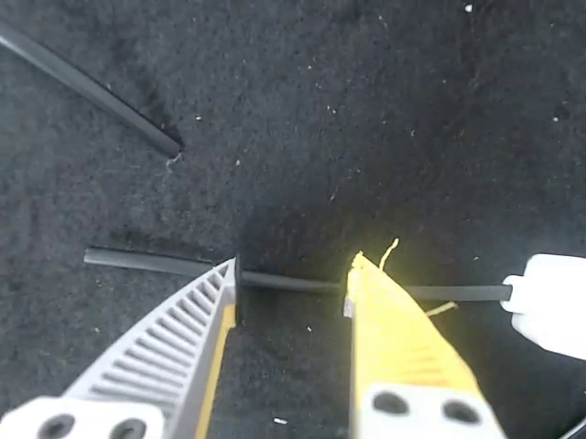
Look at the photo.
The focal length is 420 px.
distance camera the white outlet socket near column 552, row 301 around 13.4cm
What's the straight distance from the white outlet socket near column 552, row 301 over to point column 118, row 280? around 13.8cm
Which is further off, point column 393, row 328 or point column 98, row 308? point column 98, row 308
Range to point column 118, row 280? around 13.2cm
